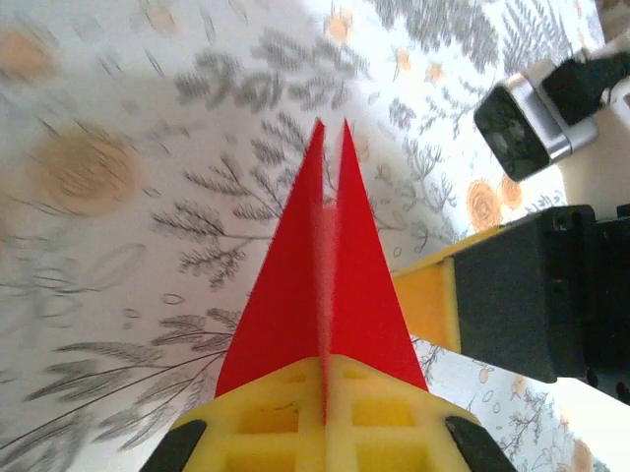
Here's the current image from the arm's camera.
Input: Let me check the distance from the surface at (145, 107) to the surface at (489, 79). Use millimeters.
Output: The straight-line distance between the surface at (145, 107) and the surface at (489, 79) is 244 mm.
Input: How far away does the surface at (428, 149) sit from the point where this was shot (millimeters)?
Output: Along the camera's viewing axis, the surface at (428, 149) is 222 mm out.
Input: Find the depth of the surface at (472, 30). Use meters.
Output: The camera is separated from the surface at (472, 30) by 0.271 m.
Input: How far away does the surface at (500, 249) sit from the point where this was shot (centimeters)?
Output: From the lens, the surface at (500, 249) is about 13.7 cm away.
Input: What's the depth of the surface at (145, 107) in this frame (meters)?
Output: The surface at (145, 107) has a depth from the camera of 0.132 m.
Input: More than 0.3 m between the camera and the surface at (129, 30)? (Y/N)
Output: N.
